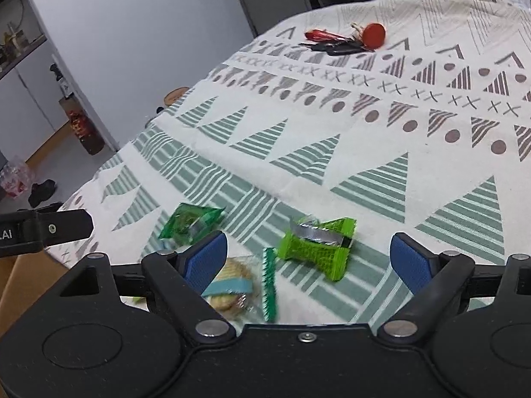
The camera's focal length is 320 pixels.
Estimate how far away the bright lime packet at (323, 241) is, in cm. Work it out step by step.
Physical size ≈ 4.7 cm
Endpoints: (290, 227), (349, 253)
Size in pixels = √((349 - 290)² + (253 - 227)²) = 64 px
Distance = focal length × physical size / size in pixels = 320 × 4.7 / 64 = 23.5 cm
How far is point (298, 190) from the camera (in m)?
0.294
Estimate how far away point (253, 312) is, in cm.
21.4
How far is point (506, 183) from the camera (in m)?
0.221
